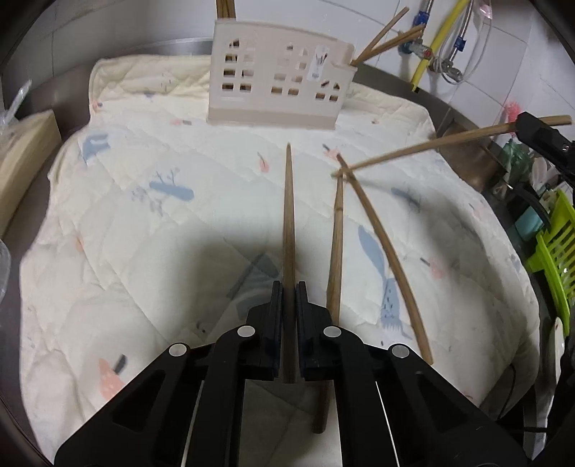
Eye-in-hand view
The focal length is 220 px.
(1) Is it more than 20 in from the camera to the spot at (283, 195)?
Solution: No.
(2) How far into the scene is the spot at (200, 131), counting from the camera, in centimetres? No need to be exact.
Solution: 24 cm.
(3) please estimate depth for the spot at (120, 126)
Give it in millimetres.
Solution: 207 mm.
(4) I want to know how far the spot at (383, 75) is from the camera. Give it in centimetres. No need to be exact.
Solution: 35 cm.
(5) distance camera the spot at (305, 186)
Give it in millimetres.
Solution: 210 mm.
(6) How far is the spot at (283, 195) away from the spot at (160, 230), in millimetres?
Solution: 108 mm.
